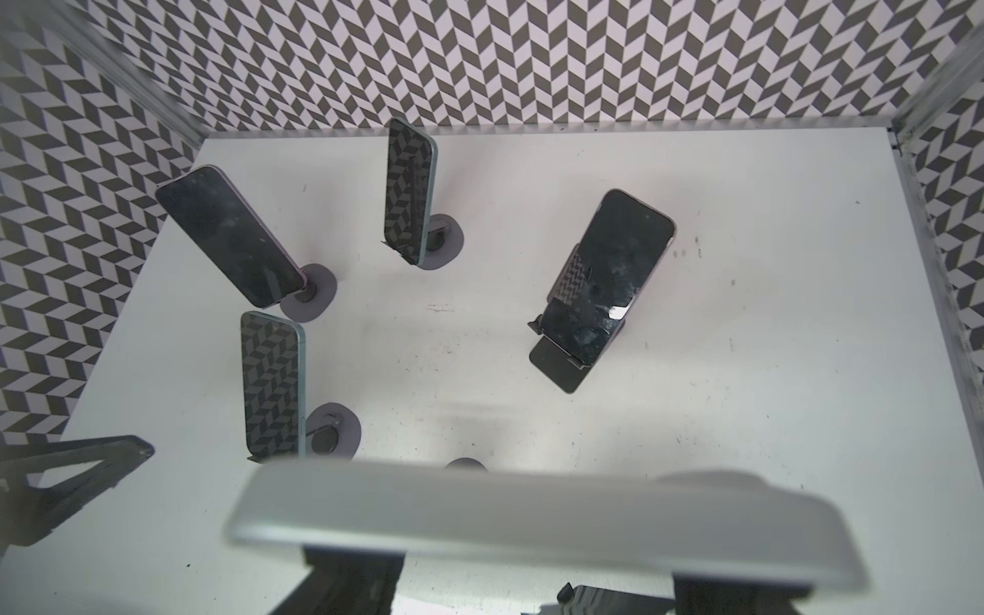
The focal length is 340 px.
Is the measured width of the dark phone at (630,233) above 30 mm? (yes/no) Yes
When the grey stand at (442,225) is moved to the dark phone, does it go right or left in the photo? Right
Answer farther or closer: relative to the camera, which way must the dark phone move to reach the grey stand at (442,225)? Farther
